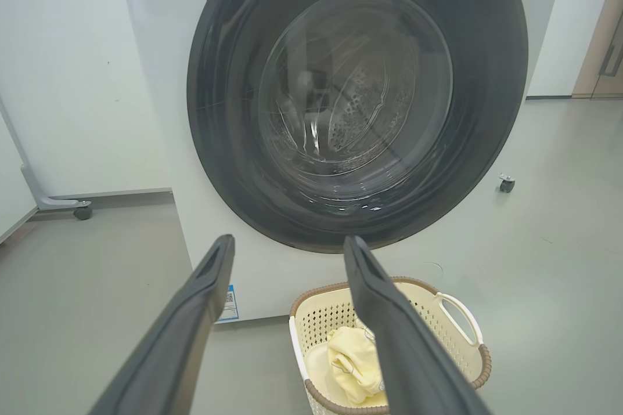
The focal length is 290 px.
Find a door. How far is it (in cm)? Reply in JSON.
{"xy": [218, 144], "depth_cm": 39.9}
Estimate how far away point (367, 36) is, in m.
0.402
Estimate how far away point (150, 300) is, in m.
0.706
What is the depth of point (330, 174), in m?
0.511
